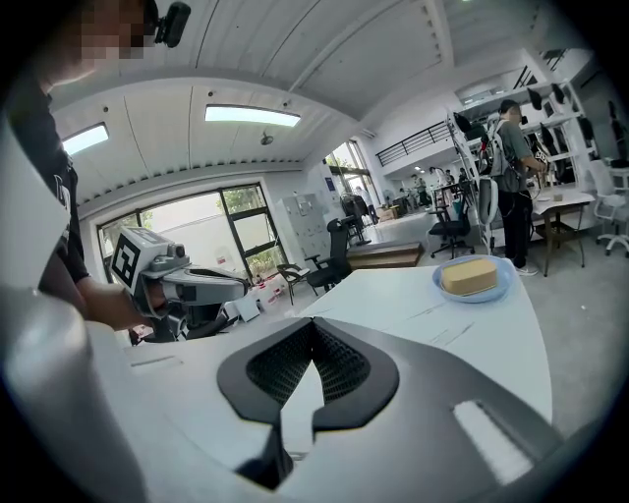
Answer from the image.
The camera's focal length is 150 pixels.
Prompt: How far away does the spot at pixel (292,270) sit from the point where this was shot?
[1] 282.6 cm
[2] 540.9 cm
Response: [1] 282.6 cm

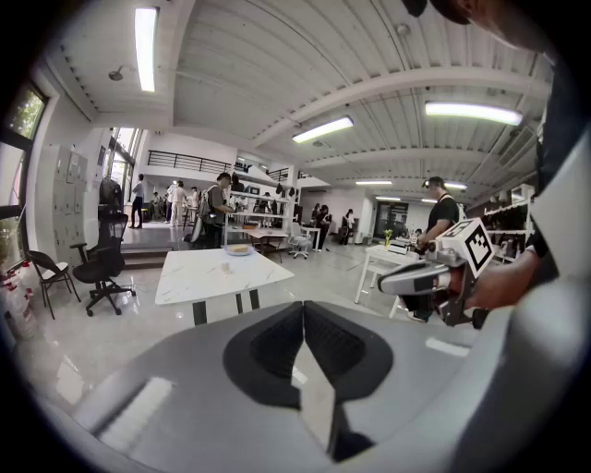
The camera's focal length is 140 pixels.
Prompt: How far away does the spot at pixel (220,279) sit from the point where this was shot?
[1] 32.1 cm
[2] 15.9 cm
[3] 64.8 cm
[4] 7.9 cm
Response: [3] 64.8 cm

